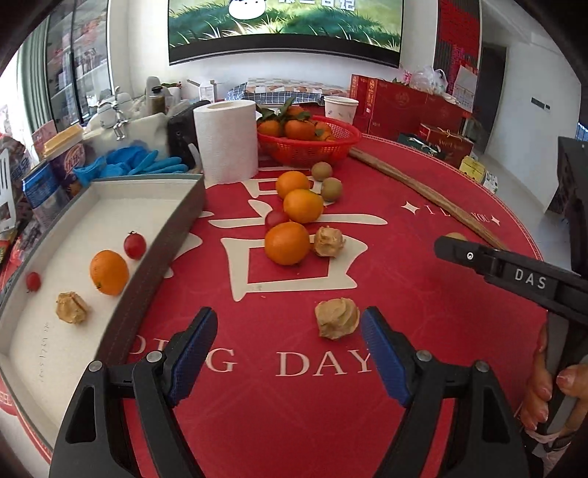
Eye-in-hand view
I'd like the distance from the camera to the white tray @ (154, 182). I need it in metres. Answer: approx. 0.231 metres
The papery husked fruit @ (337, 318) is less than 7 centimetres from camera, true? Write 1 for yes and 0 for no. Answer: 0
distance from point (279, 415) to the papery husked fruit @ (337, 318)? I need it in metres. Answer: approx. 0.068 metres
